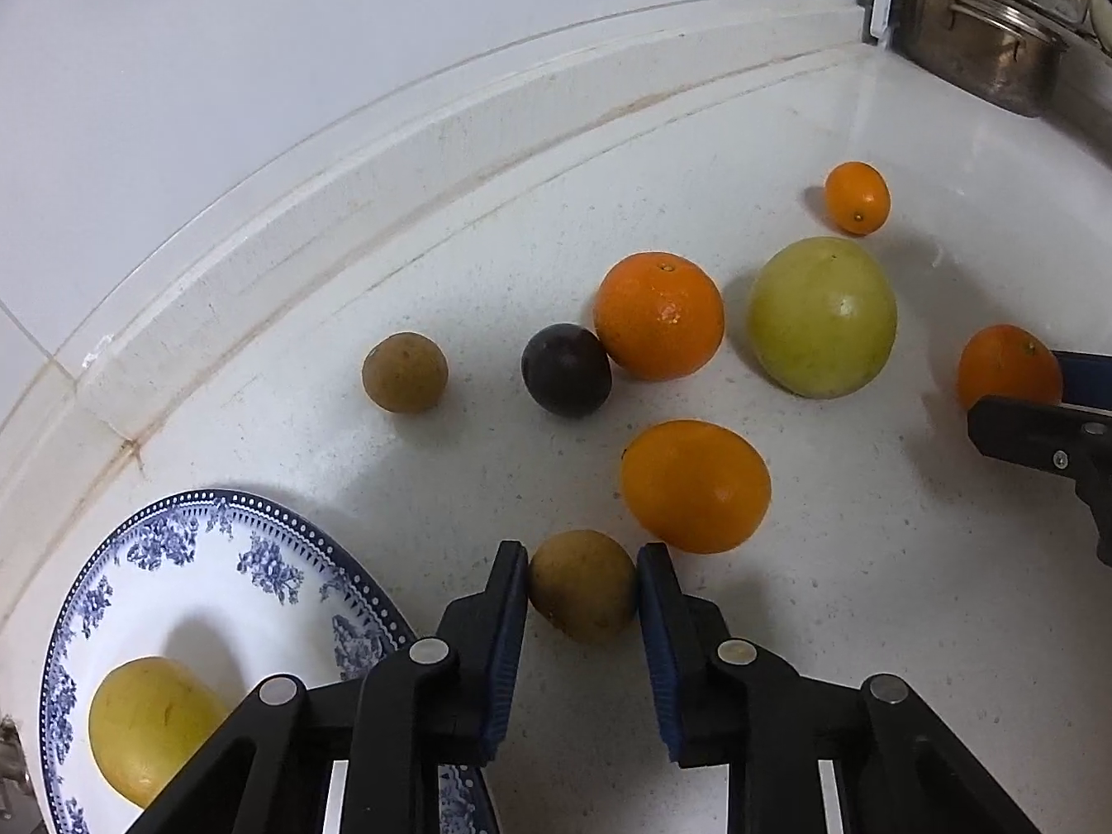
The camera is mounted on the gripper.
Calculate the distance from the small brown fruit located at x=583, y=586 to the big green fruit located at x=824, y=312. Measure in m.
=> 0.094 meters
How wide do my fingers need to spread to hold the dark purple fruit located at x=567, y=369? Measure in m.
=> 0.025 meters
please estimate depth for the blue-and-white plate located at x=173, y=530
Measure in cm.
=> 13.6 centimeters
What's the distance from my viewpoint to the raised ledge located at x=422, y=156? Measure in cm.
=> 20.5 centimeters
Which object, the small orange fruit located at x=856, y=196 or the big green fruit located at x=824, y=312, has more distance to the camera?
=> the small orange fruit
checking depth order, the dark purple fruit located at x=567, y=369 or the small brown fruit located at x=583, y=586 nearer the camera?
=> the small brown fruit
